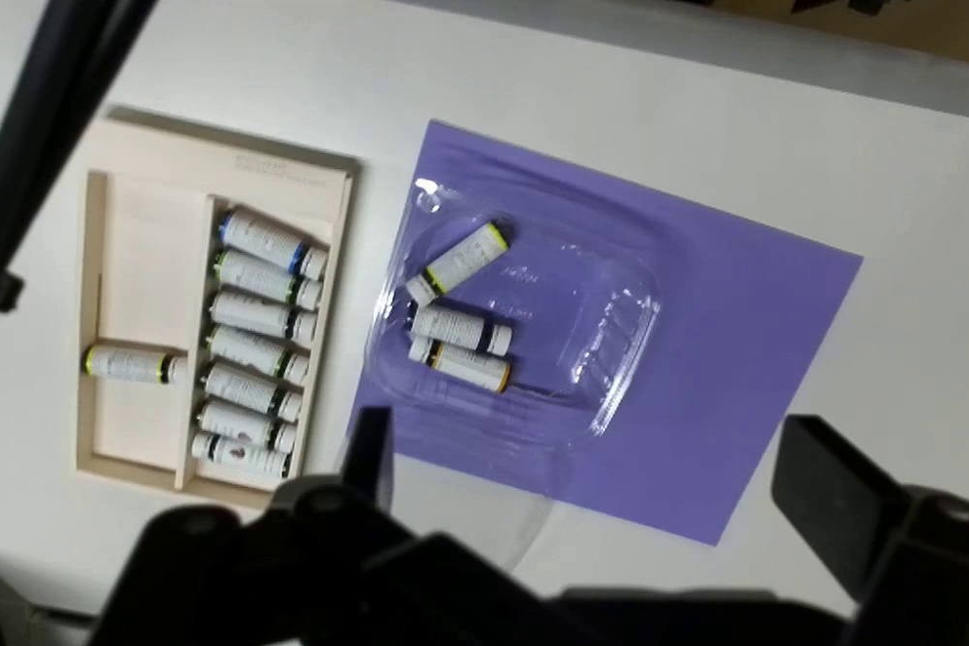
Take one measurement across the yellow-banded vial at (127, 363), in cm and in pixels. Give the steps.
Real size ~ 7.8 cm
Opposite edges: (82, 359), (185, 369)
Size in the image = sqrt((185 - 82)**2 + (369 - 359)**2) = 103 px
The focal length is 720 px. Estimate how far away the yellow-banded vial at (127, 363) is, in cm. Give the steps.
Depth = focal length * real size / size in the image = 720 * 7.8 / 103 = 54.5 cm
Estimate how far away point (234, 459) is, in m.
0.57
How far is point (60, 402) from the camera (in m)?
0.59
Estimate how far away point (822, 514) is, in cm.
14.1
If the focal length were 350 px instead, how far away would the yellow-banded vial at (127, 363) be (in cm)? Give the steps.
Depth = focal length * real size / size in the image = 350 * 7.8 / 103 = 26.5 cm
